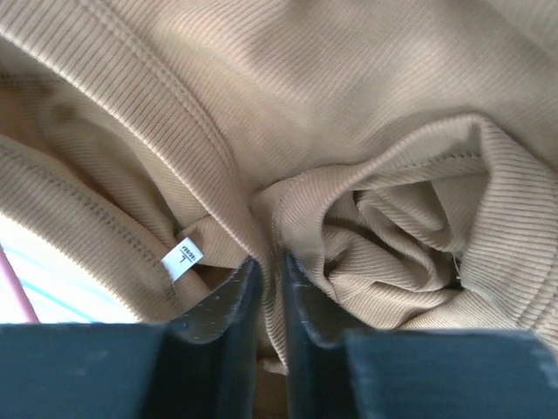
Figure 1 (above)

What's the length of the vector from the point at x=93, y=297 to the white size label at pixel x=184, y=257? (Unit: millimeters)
82 mm
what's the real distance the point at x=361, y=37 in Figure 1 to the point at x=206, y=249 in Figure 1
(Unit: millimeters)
106 mm
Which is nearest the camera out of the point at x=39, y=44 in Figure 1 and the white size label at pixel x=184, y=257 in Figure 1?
the point at x=39, y=44 in Figure 1
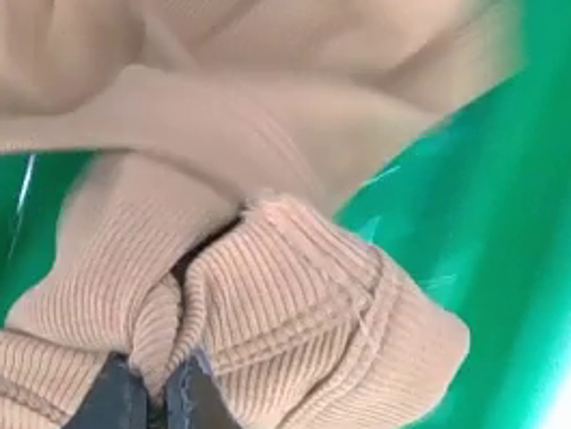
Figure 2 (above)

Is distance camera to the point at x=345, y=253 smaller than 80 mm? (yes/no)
no
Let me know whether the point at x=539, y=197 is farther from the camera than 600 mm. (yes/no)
no
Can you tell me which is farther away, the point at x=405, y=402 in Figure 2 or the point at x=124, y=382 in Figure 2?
the point at x=405, y=402 in Figure 2
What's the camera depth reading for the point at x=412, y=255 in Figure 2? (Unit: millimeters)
301 mm
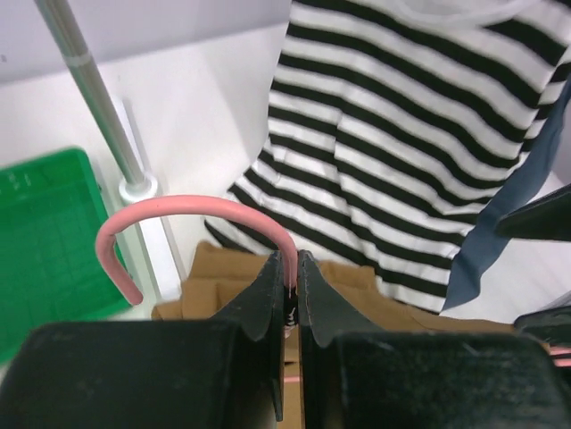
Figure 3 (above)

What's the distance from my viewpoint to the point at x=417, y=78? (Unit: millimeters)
416 mm
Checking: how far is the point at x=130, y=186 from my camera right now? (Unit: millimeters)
486 mm
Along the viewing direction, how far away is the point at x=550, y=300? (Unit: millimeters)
536 mm
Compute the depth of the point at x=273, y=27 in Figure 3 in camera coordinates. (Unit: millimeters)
736 mm
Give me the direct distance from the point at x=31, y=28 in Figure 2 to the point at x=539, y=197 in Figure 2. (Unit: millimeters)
166 mm
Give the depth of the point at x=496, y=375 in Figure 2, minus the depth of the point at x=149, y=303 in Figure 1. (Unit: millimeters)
106 mm
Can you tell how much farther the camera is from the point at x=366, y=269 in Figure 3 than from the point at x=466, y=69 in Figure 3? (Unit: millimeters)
85 mm
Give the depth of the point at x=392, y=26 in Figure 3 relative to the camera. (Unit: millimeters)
401 mm
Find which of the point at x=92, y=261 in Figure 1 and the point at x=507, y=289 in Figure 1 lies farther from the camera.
the point at x=92, y=261 in Figure 1
